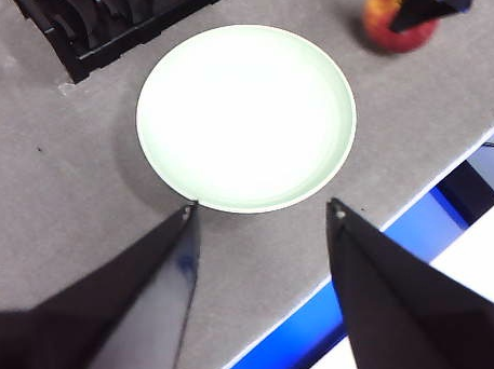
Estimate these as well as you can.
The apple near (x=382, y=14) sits 402 millimetres from the gripper's fingertips.
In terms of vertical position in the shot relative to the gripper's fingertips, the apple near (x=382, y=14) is further up.
